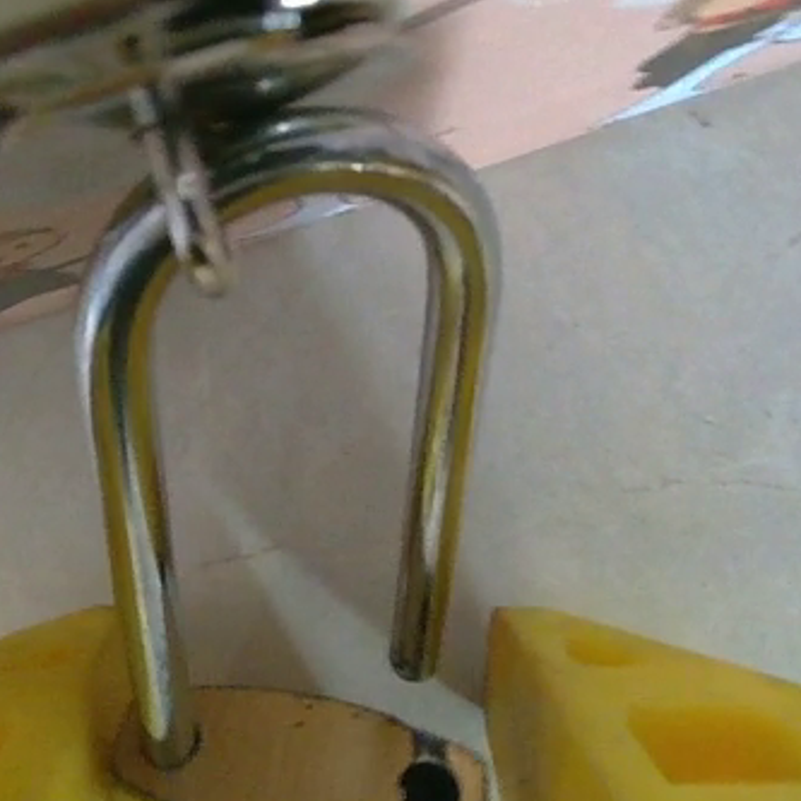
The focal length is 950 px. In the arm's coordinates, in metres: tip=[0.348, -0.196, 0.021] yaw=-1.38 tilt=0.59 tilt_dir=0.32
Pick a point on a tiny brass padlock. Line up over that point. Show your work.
Tiny brass padlock: at (268, 780)
Spot straight below the gripper: (314, 658)
Gap right in the picture ≈ -0.002 m
Gap up in the picture ≈ -0.006 m
Picture right, in the arm's axes = (cos(yaw), sin(yaw)) = (cos(-1.38), sin(-1.38)) = (0.190, -0.982)
Picture up, in the arm's axes = (-sin(yaw), cos(yaw)) = (0.982, 0.190)
Move = gap right × picture right + gap up × picture up = -0.002 × (0.190, -0.982) + (-0.006) × (0.982, 0.190) = (-0.006, 0.001) m
New position = tip + move = (0.348, -0.196) + (-0.006, 0.001) = (0.342, -0.195) m
Distance to move = √((-0.006)² + 0.001²) = 0.006 m
Lined up already (within 0.02 m)? 0.006 < 0.02, so yes
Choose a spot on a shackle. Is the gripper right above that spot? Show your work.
Shackle: at (306, 152)
Spot straight below the gripper: (314, 658)
Gap right in the picture ≈ 0.003 m
Gap up in the picture ≈ 0.038 m
Picture right, in the arm's axes = (cos(yaw), sin(yaw)) = (cos(-1.38), sin(-1.38)) = (0.190, -0.982)
Picture up, in the arm's axes = (-sin(yaw), cos(yaw)) = (0.982, 0.190)
Move = gap right × picture right + gap up × picture up = 0.003 × (0.190, -0.982) + 0.038 × (0.982, 0.190) = (0.038, 0.004) m
New position = tip + move = (0.348, -0.196) + (0.038, 0.004) = (0.386, -0.192) m
Distance to move = √(0.038² + 0.004²) = 0.038 m
Lined up (within 0.02 m)? 0.038 ≥ 0.02, so no
